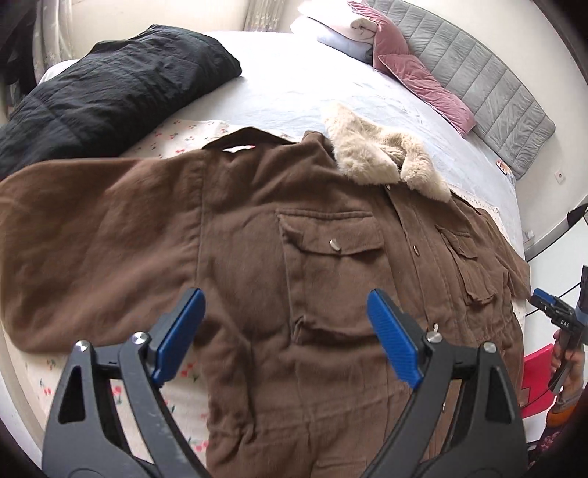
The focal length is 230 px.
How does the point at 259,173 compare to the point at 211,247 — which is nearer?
the point at 211,247

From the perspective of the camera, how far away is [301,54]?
751 millimetres

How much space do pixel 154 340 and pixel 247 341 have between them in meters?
0.11

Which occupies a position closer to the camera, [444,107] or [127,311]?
[127,311]

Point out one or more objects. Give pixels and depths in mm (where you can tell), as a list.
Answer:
- beige fur collar [375, 158]: 291 mm
- black garment [103, 92]
- large brown jacket [294, 257]: 217 mm

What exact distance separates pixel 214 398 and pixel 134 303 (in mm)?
95

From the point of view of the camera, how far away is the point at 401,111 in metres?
0.66

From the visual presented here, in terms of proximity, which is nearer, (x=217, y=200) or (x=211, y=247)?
(x=211, y=247)

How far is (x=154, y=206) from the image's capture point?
0.19 meters

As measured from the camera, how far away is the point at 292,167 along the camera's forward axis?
270 millimetres

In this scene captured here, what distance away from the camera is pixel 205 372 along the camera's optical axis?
131mm

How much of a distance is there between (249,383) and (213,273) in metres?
0.10

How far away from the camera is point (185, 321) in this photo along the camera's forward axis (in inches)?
3.35

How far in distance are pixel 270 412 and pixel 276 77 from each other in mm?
679

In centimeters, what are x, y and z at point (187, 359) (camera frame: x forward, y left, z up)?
(15.5, 8.2, -10.7)

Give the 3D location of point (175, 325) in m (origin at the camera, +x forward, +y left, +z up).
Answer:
(0.077, 0.044, -0.038)

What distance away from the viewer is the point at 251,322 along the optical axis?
172 millimetres

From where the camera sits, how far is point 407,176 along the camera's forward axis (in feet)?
1.05
